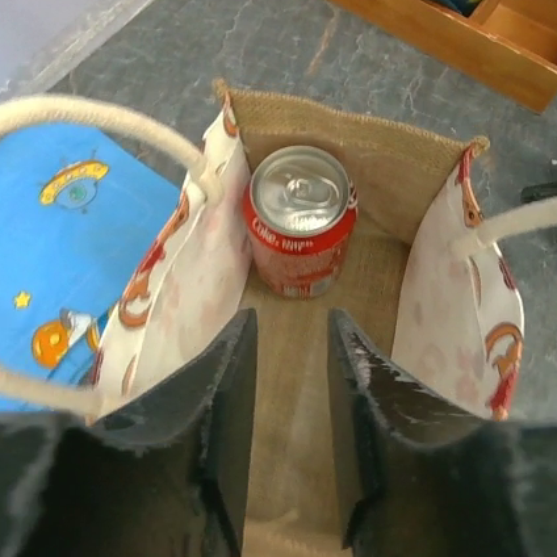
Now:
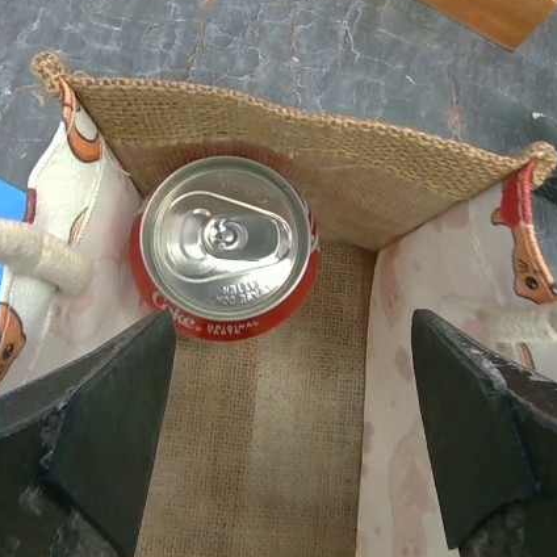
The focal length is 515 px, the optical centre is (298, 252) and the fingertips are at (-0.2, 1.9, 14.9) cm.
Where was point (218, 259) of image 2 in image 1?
[293, 202]
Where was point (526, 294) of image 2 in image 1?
[469, 224]
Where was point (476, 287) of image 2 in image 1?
[451, 231]
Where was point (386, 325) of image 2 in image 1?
[409, 287]
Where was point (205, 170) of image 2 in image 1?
[292, 152]
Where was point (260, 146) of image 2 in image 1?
[324, 139]
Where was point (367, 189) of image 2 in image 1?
[390, 176]
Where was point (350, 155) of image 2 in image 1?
[375, 145]
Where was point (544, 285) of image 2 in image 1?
[476, 214]
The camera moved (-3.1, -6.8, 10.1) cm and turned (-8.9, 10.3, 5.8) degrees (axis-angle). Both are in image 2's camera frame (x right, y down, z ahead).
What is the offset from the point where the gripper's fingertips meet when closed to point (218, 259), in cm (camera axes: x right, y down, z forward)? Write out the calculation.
In image 1: (293, 202)
Lens distortion: small
Corrected for the turn = (293, 202) rotated by (8.9, -10.3, -5.8) degrees = (188, 123)
Disparity in y = 123 - 259 = -136 px
Pixels from centre = 123 - 252 = -129 px
Depth = (focal length * move down - pixels from centre * move ahead) / disparity = (515 * (-6.8) - (-129) * 10.1) / (-136) = (-3502 - (-1302.9)) / (-136) = -2199.1 / (-136) = 16.2 cm
Right of the camera = (x - centre x) * depth / focal length = (218 - 298) * 16.2 / 515 = -2.5 cm
Down from the camera = (y - centre y) * depth / focal length = (259 - 252) * 16.2 / 515 = 0.2 cm
Offset = (right, down, depth) - fingertips = (-2.5, 0.2, 16.2) - (-0.2, 1.9, 14.9) = (-2.3, -1.7, 1.3) cm
Would the fingertips close on that exact spot? no
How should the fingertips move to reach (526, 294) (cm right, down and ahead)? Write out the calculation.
In image 1: (469, 224)
Lens distortion: small
Corrected for the turn = (469, 224) rotated by (8.9, -10.3, -5.8) degrees = (366, 133)
Disparity in y = 133 - 294 = -161 px
Pixels from centre = 133 - 252 = -119 px
Depth = (focal length * move down - pixels from centre * move ahead) / disparity = (515 * (-6.8) - (-119) * 10.1) / (-161) = (-3502 - (-1201.9)) / (-161) = -2300.1 / (-161) = 14.3 cm
Right of the camera = (x - centre x) * depth / focal length = (526 - 298) * 14.3 / 515 = 6.3 cm
Down from the camera = (y - centre y) * depth / focal length = (294 - 252) * 14.3 / 515 = 1.2 cm
Offset = (right, down, depth) - fingertips = (6.3, 1.2, 14.3) - (-0.2, 1.9, 14.9) = (6.5, -0.7, -0.6) cm
Would the fingertips close on that exact spot? no
